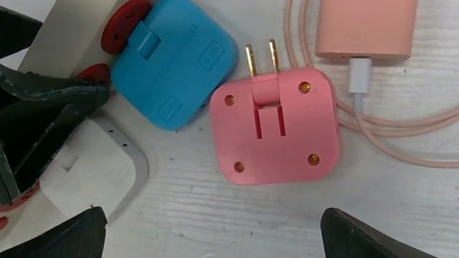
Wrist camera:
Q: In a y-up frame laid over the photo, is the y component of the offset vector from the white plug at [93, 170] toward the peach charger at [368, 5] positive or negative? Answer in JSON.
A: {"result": "positive"}
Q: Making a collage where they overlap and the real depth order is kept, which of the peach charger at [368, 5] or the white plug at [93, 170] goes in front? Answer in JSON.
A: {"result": "the peach charger"}
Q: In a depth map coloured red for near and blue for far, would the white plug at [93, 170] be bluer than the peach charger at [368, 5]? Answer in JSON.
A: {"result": "yes"}
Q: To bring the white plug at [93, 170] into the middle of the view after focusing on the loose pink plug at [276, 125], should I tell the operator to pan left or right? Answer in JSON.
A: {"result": "left"}
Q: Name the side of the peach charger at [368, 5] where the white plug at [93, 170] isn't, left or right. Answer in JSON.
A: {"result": "right"}
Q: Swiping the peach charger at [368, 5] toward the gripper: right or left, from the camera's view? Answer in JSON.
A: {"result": "left"}
